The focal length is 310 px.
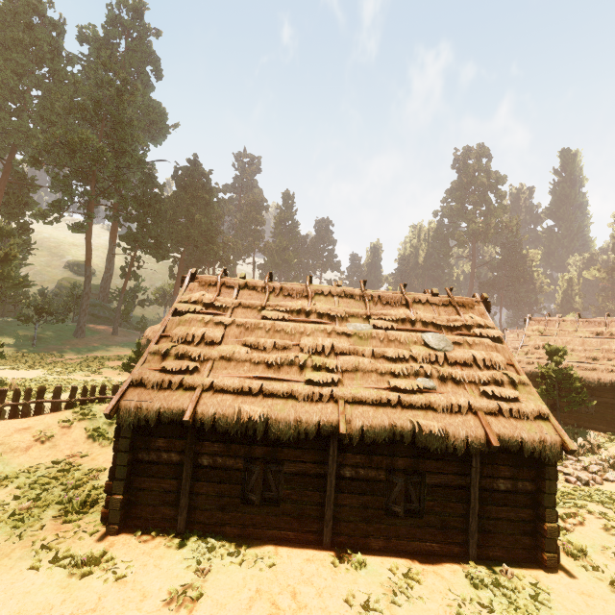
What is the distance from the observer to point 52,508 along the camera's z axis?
893 cm

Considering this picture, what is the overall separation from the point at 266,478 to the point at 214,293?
6.94m

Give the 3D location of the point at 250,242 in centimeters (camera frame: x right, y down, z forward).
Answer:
(-1231, -1396, 6619)

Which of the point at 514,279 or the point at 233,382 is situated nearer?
the point at 233,382

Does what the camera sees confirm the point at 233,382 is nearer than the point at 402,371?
Yes

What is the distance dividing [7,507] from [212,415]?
6.77 m

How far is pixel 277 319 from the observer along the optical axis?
1134 cm

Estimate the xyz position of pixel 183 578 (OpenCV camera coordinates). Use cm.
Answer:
(-280, 609, 693)

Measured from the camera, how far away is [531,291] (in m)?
74.1

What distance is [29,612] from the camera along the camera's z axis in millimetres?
5832

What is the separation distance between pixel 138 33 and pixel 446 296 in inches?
3293

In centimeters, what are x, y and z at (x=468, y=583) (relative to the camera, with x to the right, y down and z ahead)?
(390, 670, 746)

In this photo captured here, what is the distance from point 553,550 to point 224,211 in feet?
245

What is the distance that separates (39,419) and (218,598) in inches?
468

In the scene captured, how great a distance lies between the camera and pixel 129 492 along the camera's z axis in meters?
8.52

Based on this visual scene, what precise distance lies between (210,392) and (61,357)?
28679 mm

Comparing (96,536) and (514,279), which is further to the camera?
(514,279)

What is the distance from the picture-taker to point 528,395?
9523 millimetres

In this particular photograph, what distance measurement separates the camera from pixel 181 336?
10227 millimetres

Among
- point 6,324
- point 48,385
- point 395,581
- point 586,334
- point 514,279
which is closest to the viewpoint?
point 395,581

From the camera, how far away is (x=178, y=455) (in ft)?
28.3

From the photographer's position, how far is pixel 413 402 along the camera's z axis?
29.1 ft

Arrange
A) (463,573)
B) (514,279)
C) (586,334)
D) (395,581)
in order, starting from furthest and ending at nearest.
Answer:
(514,279) > (586,334) > (463,573) > (395,581)
